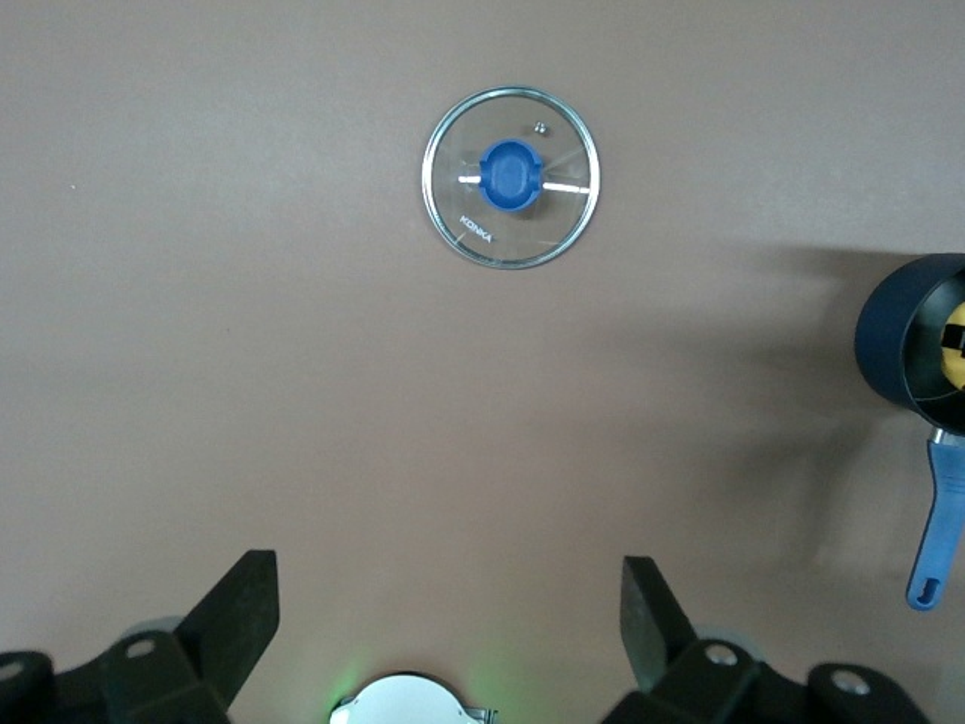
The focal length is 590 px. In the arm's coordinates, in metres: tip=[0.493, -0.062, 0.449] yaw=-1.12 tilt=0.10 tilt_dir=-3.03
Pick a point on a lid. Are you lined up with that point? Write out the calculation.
Lid: at (510, 165)
Spot straight below the gripper: (491, 349)
Error right in the image ~ 0.021 m
Error up in the image ~ 0.176 m
Image right, in the arm's axes = (cos(yaw), sin(yaw)) = (cos(-1.12), sin(-1.12)) = (0.436, -0.900)
Image up, in the arm's axes = (-sin(yaw), cos(yaw)) = (0.900, 0.436)
Move = error right * image right + error up * image up = 0.021 * (0.436, -0.900) + 0.176 * (0.900, 0.436) = (0.168, 0.058) m
Goal = tip + move = (0.493, -0.062) + (0.168, 0.058) = (0.661, -0.004) m
Length of the move = sqrt(0.168**2 + 0.058**2) = 0.178 m
Lined up (within 0.02 m)? 0.178 >= 0.02, so no
